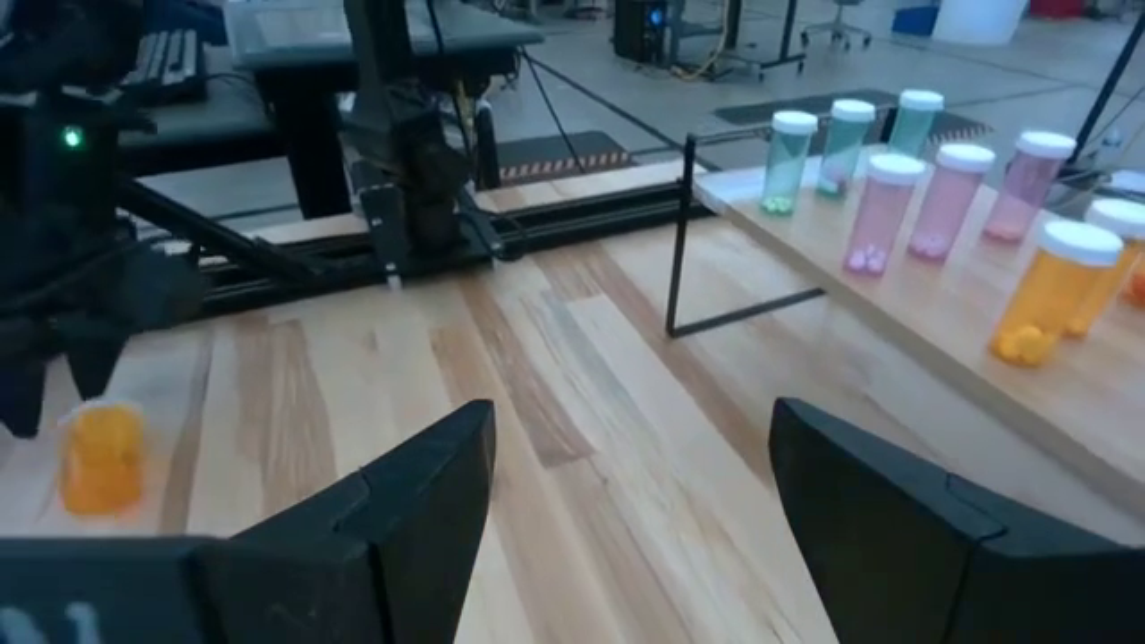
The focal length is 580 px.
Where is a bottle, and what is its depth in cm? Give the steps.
Pixel: (1079, 247)
Opposite edges: (1023, 366), (1088, 224)
Span in pixels = √((1088 − 1023)² + (366 − 224)²) = 156 px
Physical span ≈ 6.5 cm
Distance = focal length × physical span / span in pixels = 580 × 6.5 / 156 = 24.2 cm
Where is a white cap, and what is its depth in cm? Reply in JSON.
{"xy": [1043, 144], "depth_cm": 32.2}
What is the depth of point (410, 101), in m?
0.520
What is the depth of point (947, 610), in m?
0.062
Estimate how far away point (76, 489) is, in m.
0.369
